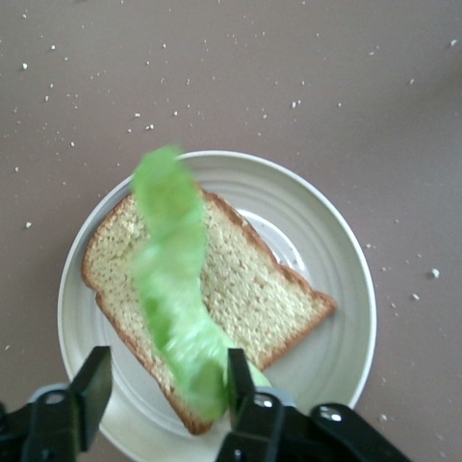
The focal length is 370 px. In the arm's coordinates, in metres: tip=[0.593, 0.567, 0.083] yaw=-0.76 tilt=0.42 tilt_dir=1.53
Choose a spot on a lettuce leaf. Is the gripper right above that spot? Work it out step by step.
Lettuce leaf: at (173, 289)
Spot straight below the gripper: (174, 366)
Error right in the picture: about -0.003 m
Error up in the picture: about 0.035 m
Picture right, in the arm's axes = (cos(yaw), sin(yaw)) = (cos(-0.76), sin(-0.76)) = (0.725, -0.689)
Picture up, in the arm's axes = (-sin(yaw), cos(yaw)) = (0.689, 0.725)
Move = error right * picture right + error up * picture up = -0.003 * (0.725, -0.689) + 0.035 * (0.689, 0.725) = (0.022, 0.027) m
New position = tip + move = (0.593, 0.567) + (0.022, 0.027) = (0.615, 0.594) m
Length of the move = sqrt(0.022^2 + 0.027^2) = 0.035 m
Lined up (within 0.02 m)? 0.035 >= 0.02, so no
